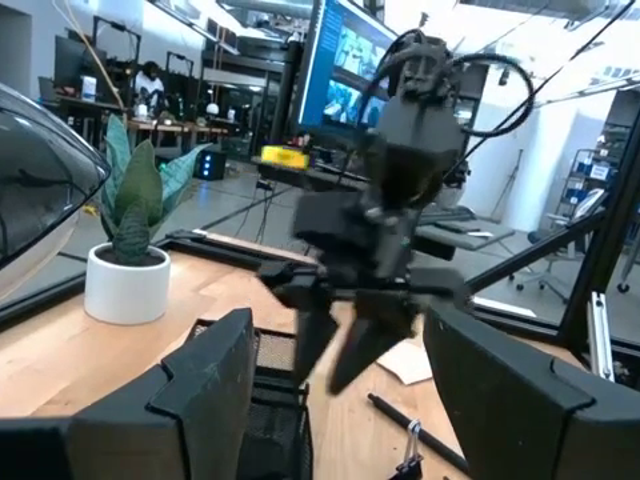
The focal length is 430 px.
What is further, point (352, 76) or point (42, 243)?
point (352, 76)

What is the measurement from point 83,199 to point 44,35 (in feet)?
16.42

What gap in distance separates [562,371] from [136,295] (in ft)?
1.64

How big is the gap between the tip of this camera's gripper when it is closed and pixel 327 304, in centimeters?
24.8

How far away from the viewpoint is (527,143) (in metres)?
4.73

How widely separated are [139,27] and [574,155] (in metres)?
4.82

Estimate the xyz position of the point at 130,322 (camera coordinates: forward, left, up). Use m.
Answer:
(0.500, 0.226, -0.098)

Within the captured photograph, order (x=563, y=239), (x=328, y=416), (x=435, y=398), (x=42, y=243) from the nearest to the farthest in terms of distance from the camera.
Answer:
(x=42, y=243), (x=328, y=416), (x=435, y=398), (x=563, y=239)

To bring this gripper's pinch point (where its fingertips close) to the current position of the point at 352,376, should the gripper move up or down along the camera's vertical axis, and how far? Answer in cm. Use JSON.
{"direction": "down", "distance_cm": 7.7}

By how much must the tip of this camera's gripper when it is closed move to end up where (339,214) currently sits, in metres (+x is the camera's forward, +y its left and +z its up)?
(0.209, -0.010, 0.039)

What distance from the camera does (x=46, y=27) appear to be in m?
3.98

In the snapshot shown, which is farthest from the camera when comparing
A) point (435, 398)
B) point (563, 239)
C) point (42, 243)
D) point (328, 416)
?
point (563, 239)

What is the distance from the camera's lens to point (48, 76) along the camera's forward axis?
4062 mm

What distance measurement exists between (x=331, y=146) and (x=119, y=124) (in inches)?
37.88

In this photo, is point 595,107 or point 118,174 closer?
point 118,174

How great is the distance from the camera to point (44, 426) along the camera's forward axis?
34 mm

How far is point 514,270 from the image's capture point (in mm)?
728

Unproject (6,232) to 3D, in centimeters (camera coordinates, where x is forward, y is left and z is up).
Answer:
(12.6, 9.6, 0.2)

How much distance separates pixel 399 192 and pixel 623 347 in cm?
64.8

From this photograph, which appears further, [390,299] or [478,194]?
[478,194]

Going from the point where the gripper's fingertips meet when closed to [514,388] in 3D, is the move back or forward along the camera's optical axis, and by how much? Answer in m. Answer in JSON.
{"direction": "back", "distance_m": 0.039}

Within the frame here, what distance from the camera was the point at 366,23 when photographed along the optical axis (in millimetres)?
1434

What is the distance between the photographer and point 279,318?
0.61 meters

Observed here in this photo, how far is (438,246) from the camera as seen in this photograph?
1.18m

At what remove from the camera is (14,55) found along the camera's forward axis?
12.836ft

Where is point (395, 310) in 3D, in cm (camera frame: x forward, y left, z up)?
(31.9, -5.5, -5.1)

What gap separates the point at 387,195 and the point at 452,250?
88.0 centimetres
